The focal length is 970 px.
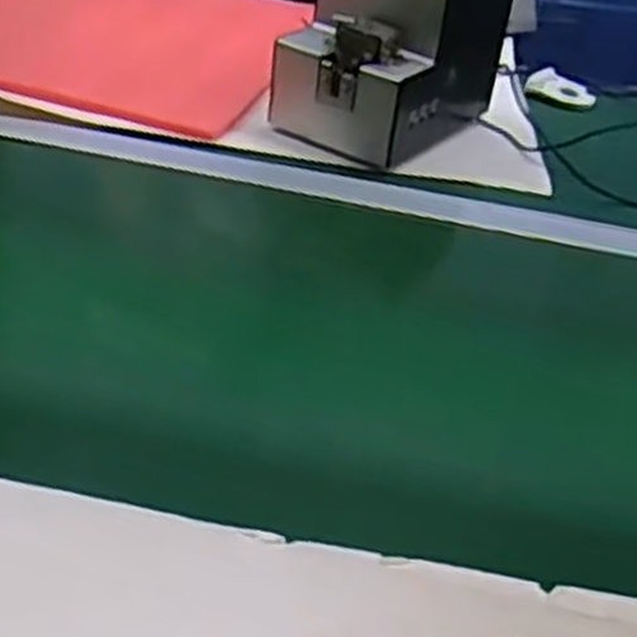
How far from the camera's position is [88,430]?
5.090 feet

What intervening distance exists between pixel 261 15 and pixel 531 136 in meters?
0.356

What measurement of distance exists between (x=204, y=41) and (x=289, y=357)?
503 millimetres

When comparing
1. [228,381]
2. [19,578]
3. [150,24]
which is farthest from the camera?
[228,381]

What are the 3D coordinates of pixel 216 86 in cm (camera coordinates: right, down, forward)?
(-10.1, -22.9, 97.2)

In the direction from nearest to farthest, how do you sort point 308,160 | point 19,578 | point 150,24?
point 19,578, point 308,160, point 150,24

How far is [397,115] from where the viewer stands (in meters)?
0.794

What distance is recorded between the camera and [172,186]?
1.335 m

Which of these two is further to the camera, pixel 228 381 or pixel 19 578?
pixel 228 381

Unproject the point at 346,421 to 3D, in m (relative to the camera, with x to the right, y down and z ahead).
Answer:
(0.039, 0.146, 1.377)

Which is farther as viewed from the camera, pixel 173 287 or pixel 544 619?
pixel 173 287

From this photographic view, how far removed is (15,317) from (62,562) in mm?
1158

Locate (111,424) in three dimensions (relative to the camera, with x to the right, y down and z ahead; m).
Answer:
(-0.329, 0.168, 1.534)

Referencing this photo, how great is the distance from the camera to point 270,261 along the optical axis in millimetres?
1354

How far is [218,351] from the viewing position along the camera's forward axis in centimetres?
141.1

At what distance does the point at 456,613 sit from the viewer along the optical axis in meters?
0.428

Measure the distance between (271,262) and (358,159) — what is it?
0.548 m

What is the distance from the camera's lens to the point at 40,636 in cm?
39.3

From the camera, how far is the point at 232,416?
4.702 ft

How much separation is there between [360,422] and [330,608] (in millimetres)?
949

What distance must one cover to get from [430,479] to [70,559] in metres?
0.957

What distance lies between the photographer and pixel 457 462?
1.320 m

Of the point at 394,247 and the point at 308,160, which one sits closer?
the point at 308,160
